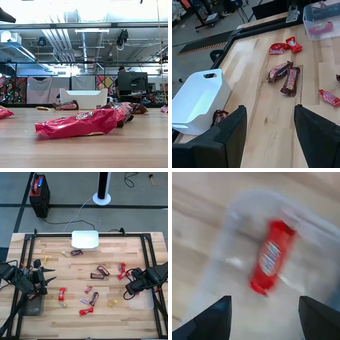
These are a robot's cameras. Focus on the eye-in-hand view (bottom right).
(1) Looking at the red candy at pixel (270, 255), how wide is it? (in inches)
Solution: It's about 1.2 inches across.
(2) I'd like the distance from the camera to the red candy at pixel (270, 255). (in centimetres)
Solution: It's about 20.6 centimetres away.
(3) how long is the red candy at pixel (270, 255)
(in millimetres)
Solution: Best guess, 86 millimetres.
